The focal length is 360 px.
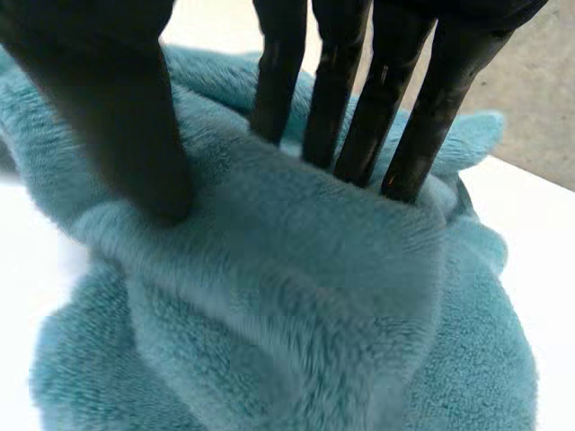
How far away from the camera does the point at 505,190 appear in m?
0.435

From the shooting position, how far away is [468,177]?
44.8cm

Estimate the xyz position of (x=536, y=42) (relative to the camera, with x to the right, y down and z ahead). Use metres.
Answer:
(0.372, -0.251, 0.516)

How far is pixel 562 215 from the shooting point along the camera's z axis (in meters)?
0.403

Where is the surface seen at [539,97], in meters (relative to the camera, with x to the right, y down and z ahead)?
(0.380, -0.172, 0.522)

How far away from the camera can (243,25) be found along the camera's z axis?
0.661m

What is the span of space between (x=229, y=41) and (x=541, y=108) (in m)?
0.530

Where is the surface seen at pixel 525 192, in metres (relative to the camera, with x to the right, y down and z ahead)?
(0.309, -0.026, 0.450)

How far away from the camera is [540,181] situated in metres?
0.506

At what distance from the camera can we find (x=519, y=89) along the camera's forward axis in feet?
1.773

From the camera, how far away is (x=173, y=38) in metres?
0.599

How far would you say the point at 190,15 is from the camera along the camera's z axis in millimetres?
600

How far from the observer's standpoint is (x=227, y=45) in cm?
65.7
